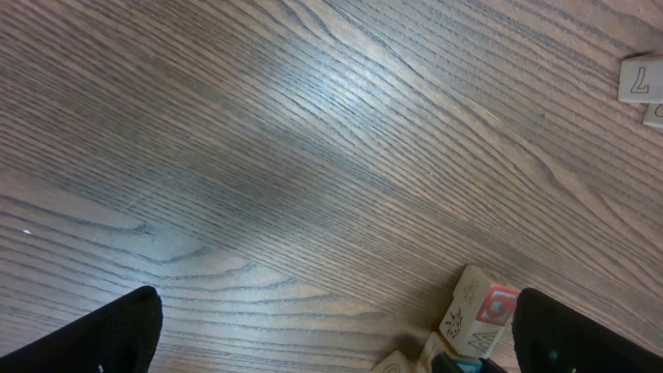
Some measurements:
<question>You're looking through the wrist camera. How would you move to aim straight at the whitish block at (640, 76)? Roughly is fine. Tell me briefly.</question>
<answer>It needs 21 cm to the right and 4 cm up.</answer>
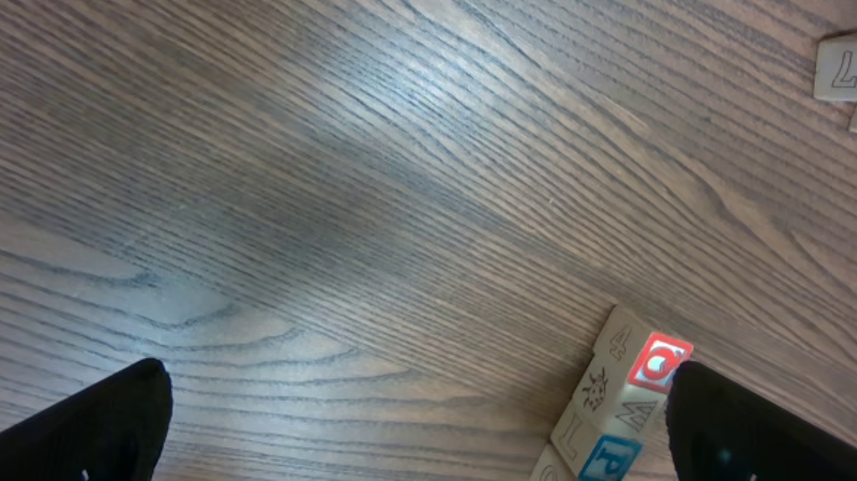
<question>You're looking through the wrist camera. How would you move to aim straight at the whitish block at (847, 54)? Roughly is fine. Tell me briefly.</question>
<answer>It needs 21 cm to the right and 4 cm up.</answer>
